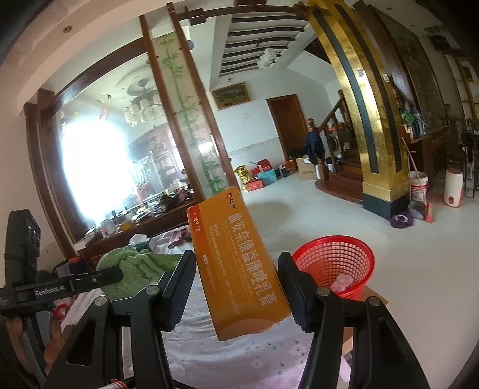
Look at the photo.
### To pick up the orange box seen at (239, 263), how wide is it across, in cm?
4.4 centimeters

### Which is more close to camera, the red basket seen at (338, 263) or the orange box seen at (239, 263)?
the orange box

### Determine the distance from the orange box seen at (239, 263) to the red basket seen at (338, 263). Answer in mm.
447 millimeters

